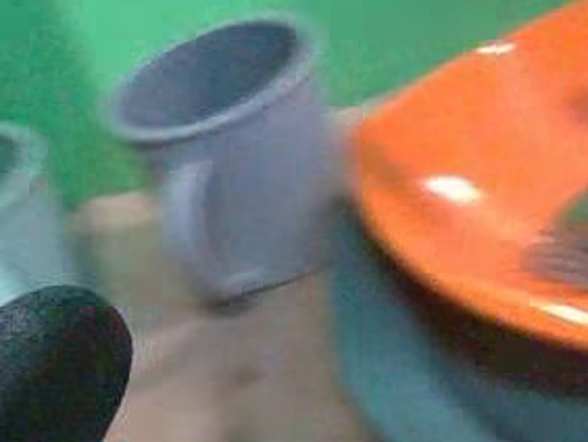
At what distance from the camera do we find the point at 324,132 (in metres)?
0.293

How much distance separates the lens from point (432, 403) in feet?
0.761

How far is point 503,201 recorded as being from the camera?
0.292 m

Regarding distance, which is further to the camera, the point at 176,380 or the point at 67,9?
the point at 67,9

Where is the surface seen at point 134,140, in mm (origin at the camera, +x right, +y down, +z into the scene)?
(-53, -26, 284)

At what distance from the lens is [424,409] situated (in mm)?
230

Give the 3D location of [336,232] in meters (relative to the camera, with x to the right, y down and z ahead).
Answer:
(0.014, 0.004, 0.286)

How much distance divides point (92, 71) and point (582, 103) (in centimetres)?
20.7

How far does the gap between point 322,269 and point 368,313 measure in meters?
0.053

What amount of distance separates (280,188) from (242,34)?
0.071 metres

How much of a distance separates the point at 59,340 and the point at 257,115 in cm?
19.4

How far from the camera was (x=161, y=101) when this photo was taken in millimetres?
324

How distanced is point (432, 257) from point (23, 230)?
134 mm

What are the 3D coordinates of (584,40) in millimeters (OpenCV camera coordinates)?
(104, -64, 307)

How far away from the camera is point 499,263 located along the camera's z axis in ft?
0.904

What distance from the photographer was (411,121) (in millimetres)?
287

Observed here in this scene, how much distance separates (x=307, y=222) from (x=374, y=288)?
0.040 m

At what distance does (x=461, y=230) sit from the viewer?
0.910 ft

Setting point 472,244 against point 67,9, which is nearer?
point 472,244

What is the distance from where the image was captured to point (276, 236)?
29.3 centimetres
